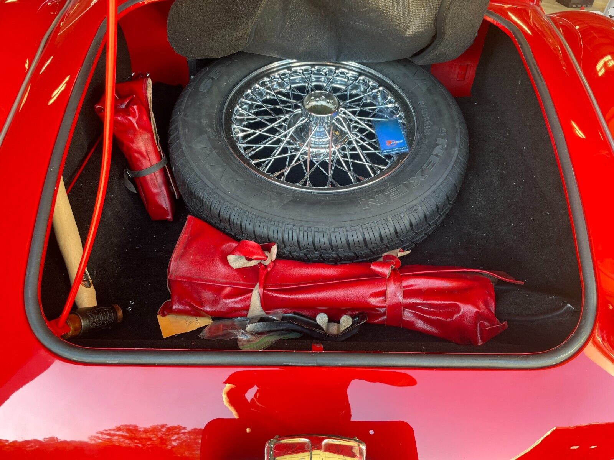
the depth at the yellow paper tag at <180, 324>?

~121.4 centimeters

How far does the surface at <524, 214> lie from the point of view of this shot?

~130.8 centimeters

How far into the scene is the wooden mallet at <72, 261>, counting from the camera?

~111.7 centimeters

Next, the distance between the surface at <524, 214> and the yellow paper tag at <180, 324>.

~74.6 centimeters

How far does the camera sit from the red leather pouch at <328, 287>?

~113.6 centimeters

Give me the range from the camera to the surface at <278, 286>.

~115.0 centimeters

